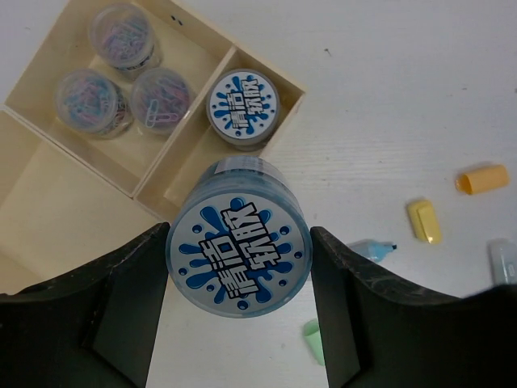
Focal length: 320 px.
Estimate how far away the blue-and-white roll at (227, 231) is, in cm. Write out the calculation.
Physical size ≈ 6.1 cm
Edge pixels: (183, 206), (307, 277)
Apparent size = √((307 - 183)² + (277 - 206)²) = 143 px
Depth = focal length × physical size / apparent size = 320 × 6.1 / 143 = 13.7 cm
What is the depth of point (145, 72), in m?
0.29
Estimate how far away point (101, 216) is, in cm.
35.6
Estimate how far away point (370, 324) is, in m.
0.07
